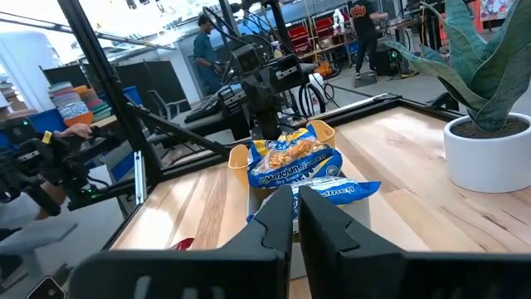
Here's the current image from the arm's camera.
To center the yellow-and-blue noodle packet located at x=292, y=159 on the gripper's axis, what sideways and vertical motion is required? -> 1.7 centimeters to the right and 5.6 centimeters down
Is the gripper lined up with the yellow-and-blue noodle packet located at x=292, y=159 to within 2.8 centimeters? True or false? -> False
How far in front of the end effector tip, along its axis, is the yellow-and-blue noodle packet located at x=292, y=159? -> 17.8 centimeters
